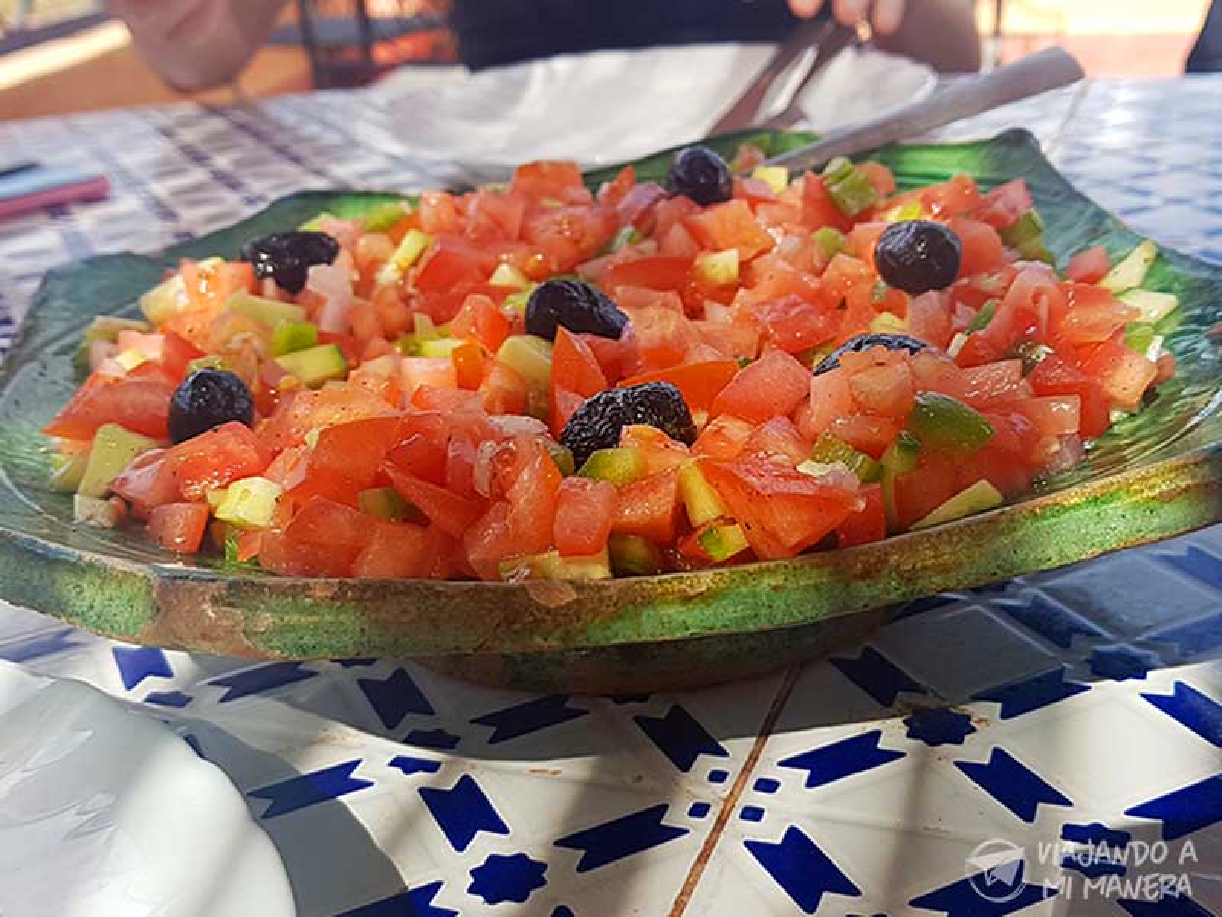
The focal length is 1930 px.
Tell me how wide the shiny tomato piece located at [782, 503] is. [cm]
1.7 cm

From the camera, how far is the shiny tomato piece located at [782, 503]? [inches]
14.1 in

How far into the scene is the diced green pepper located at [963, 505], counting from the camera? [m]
0.371 m

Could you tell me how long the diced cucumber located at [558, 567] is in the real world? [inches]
0.8 in

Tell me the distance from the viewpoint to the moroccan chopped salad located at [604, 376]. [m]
0.444 m

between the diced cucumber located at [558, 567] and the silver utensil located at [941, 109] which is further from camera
The silver utensil

